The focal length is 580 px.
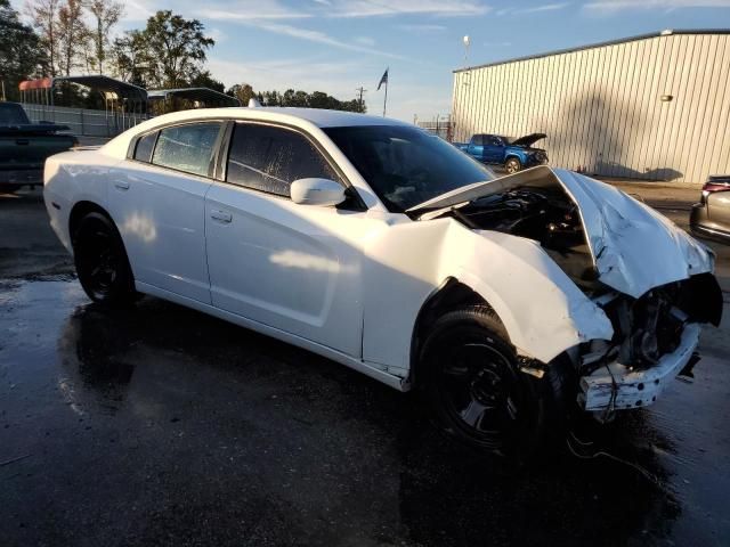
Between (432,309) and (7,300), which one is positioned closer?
(432,309)

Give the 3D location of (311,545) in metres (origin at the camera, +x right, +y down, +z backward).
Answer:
(-0.20, 1.04, -2.21)

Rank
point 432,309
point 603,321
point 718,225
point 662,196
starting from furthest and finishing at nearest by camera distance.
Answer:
point 662,196
point 718,225
point 432,309
point 603,321

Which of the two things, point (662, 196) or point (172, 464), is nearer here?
point (172, 464)

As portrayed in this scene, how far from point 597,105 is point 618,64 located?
191 centimetres

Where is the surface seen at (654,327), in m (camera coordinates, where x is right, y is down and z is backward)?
(1.40, 0.26, -2.80)

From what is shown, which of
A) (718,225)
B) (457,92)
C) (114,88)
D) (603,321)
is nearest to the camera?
(603,321)

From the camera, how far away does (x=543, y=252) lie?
2531mm

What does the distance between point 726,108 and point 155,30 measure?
41028 millimetres

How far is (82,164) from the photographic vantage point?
470cm

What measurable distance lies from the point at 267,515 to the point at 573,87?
2875 cm

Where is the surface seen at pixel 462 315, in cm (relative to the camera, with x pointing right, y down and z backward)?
(46, 20, -271)

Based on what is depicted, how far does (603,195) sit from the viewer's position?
311 cm

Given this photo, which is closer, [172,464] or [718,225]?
[172,464]

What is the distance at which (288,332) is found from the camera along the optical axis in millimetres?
3484

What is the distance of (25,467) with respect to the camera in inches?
104

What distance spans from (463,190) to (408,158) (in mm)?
792

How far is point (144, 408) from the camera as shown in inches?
127

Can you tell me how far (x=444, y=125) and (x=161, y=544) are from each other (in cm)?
3452

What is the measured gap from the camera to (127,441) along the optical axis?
9.47 feet

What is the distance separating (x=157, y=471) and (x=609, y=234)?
7.79 feet

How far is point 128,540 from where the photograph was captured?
2201mm

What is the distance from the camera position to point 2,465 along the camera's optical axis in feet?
8.74
